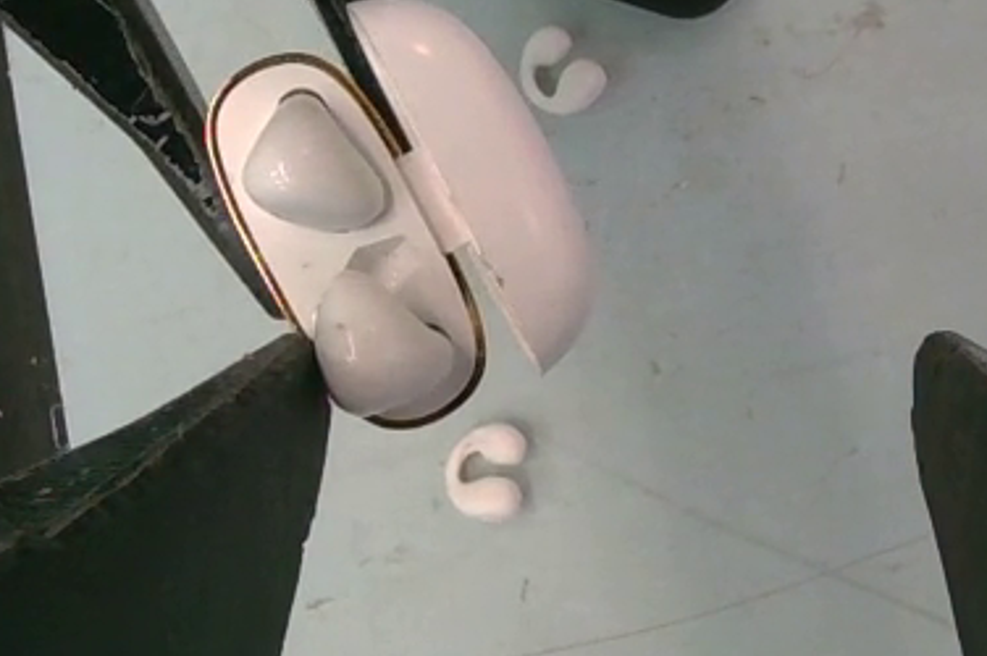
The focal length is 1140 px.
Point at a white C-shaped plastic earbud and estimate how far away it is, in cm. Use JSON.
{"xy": [484, 497], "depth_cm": 32.1}
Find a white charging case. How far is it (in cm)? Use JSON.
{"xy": [476, 208], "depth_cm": 13.5}
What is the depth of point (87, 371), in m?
0.310
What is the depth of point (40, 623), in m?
0.077
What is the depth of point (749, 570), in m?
0.346
